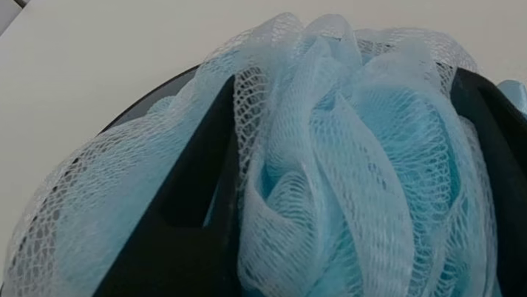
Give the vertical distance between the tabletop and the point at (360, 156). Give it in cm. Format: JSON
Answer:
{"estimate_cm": 11.0}
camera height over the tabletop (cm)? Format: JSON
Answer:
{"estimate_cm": 20.0}
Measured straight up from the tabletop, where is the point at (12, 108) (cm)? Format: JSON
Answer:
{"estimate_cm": 0.0}
